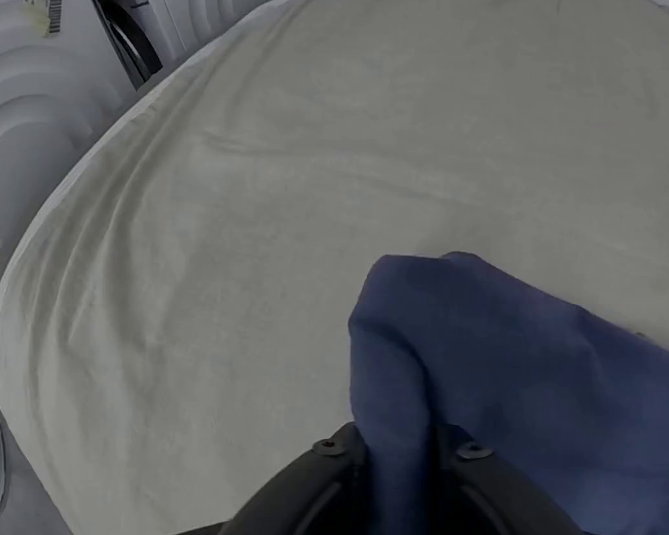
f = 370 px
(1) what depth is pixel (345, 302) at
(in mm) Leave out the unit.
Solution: 230
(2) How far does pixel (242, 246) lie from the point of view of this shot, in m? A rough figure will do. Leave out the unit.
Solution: 0.27
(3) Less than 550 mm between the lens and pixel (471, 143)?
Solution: yes
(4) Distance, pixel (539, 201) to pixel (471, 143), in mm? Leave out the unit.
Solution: 79
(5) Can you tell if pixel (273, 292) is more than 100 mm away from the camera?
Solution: yes
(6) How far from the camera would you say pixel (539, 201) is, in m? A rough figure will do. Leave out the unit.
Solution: 0.24
